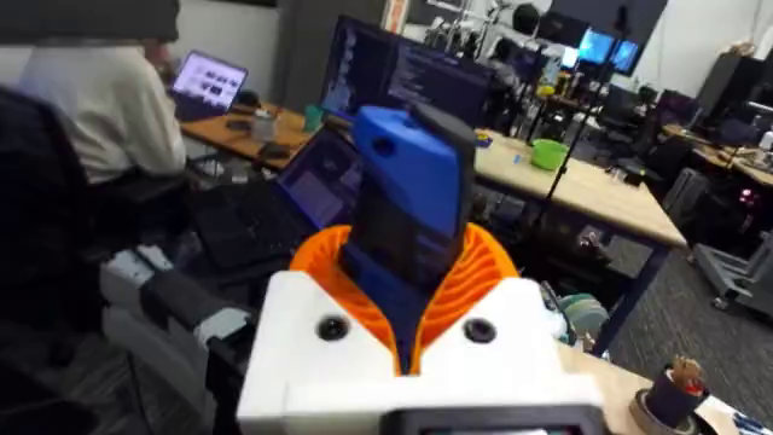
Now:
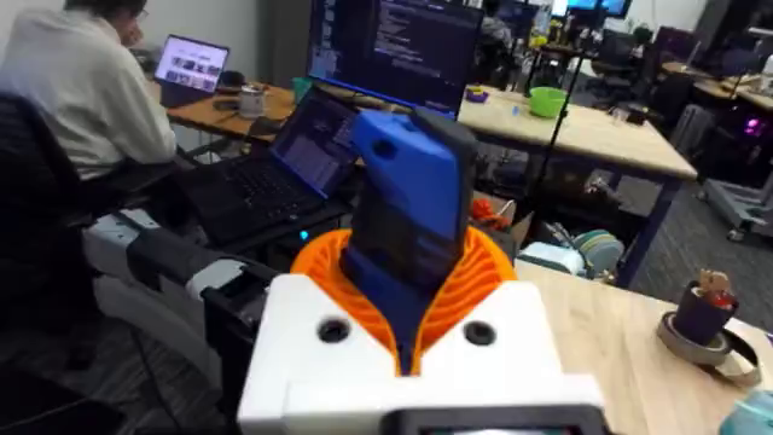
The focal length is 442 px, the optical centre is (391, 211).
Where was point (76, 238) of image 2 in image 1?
[93, 269]
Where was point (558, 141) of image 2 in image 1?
[555, 194]
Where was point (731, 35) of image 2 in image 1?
[731, 105]
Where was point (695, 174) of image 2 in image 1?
[683, 240]
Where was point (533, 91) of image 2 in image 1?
[536, 142]
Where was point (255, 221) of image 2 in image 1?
[255, 252]
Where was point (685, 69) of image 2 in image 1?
[685, 133]
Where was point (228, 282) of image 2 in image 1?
[233, 332]
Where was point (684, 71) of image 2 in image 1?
[683, 135]
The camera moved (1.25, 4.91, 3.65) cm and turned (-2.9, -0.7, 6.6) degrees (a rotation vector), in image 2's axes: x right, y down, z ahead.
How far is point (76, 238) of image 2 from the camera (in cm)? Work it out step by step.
Same point in image 1: (93, 269)
Lens distortion: small
With the camera's turn undone = (93, 269) rotated by (2.9, 0.7, -6.6) degrees = (110, 279)
Parallax in y = 279 - 238 = 41 px
Pixels from centre = 279 - 211 = 68 px
Depth = (focal length * move down - pixels from centre * move ahead) / parallax = (442 * 4.91 - 68 * 3.65) / 41 = (2170.22 - 248.2) / 41 = 1922.02 / 41 = 46.9 cm
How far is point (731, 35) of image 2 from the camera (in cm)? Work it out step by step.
Same point in image 1: (731, 105)
Lens distortion: small
With the camera's turn undone = (731, 105) rotated by (2.9, 0.7, -6.6) degrees = (729, 40)
Parallax in y = 40 - 35 = 5 px, too small to triangulate
Depth by eye ≈ 533.8 cm
